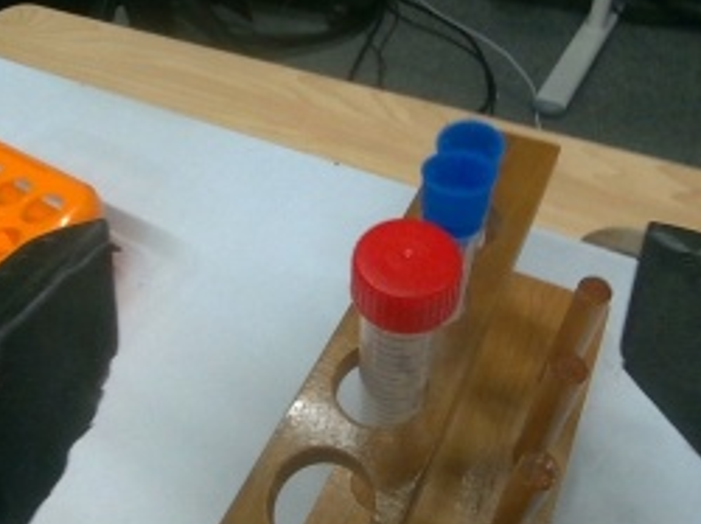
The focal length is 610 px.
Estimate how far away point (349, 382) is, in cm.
24.2
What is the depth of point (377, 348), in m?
0.122
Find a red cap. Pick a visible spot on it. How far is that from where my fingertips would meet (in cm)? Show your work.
Where the fingertips would meet: pixel (355, 256), depth ≈ 11.2 cm
Red cap: pixel (405, 278), depth ≈ 11.1 cm
Forward = object depth − fingertip depth = 11.1 − 11.2 = -0.1 cm
Right of the fingertips ≈ 0.9 cm
Down from the fingertips ≈ 0.4 cm
Distance = √(forward² + right² + down²) = √((-0.1)² + 0.9² + 0.4²) = 1.0 cm
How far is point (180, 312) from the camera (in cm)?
27.4
